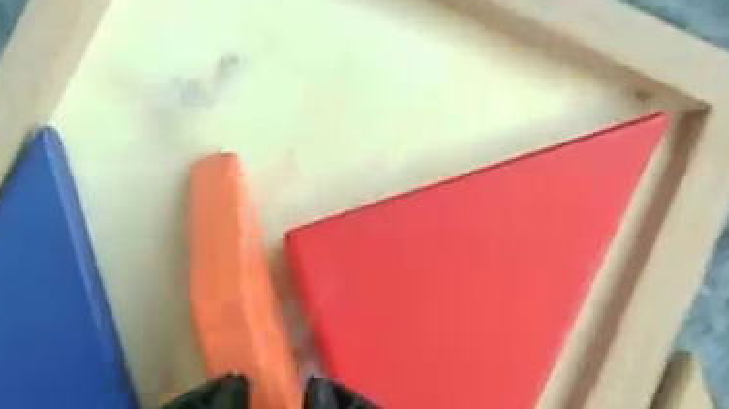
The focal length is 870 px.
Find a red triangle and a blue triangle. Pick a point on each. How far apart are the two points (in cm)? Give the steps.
Red triangle: pixel (477, 285), depth ≈ 14.1 cm
Blue triangle: pixel (22, 318), depth ≈ 13.8 cm
Offset across the image ≈ 7.3 cm
Depth offset = 14.1 - 13.8 = 0.3 cm
Total distance = sqrt(offset across the image^2 + depth offset^2) = sqrt(7.3^2 + 0.3^2) = 7.3 cm
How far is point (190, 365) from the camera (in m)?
0.146
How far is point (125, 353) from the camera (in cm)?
14.6
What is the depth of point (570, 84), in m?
0.152
